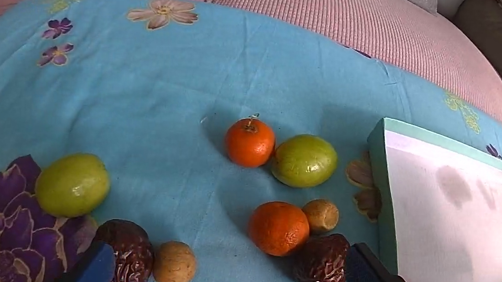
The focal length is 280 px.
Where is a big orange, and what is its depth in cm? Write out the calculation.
Location: (279, 228)
Opposite edges: (255, 244), (301, 210)
Size in the image = sqrt((301 - 255)**2 + (244 - 210)**2) = 57 px
Actual size ~ 3.3 cm
Distance from the camera = focal length * actual size / size in the image = 280 * 3.3 / 57 = 16.2 cm
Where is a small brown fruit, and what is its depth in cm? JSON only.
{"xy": [322, 213], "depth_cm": 16.3}
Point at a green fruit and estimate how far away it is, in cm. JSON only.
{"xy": [74, 185], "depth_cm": 14.3}
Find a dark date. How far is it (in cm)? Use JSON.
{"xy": [126, 238], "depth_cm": 13.0}
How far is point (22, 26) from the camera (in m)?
0.27
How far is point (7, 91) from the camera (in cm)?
20.5
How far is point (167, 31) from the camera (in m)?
0.28
